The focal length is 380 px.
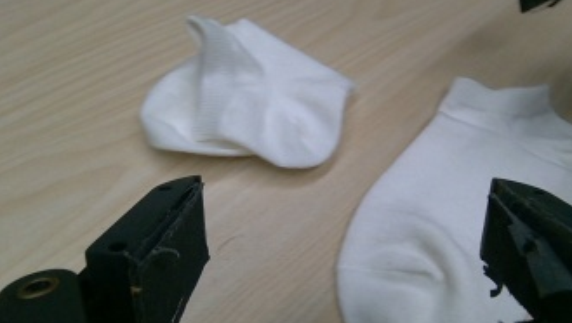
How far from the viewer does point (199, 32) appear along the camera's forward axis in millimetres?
181

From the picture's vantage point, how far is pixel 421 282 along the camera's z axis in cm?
14.7

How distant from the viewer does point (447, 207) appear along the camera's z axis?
0.550 feet

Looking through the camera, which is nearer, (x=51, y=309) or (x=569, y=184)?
(x=51, y=309)

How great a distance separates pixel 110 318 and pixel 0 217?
0.382 ft

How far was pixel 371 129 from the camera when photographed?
0.199 meters

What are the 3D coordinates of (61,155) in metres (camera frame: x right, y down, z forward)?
(-0.098, -0.002, 0.173)

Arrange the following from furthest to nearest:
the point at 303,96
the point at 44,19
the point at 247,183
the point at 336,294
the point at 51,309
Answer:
the point at 44,19 > the point at 303,96 > the point at 247,183 > the point at 336,294 > the point at 51,309

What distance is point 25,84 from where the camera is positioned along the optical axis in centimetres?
19.8

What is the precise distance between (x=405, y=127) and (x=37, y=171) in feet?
0.577

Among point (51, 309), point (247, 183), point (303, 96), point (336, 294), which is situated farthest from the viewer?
point (303, 96)

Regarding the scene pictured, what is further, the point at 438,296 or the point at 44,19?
the point at 44,19

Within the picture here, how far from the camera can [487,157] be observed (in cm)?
18.8

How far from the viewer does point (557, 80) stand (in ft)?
0.805

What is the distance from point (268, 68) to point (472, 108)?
0.378ft

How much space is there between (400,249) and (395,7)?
0.669ft

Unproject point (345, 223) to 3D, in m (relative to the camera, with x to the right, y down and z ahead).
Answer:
(0.026, 0.027, 0.162)

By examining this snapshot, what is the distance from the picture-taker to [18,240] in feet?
0.480

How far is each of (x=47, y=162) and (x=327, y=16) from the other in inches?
7.57

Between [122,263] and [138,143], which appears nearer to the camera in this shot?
[122,263]

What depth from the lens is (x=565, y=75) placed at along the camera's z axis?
250 mm

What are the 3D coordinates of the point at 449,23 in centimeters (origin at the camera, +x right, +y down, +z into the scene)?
(12.2, -10.3, 27.7)

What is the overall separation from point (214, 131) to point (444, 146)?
0.375 feet
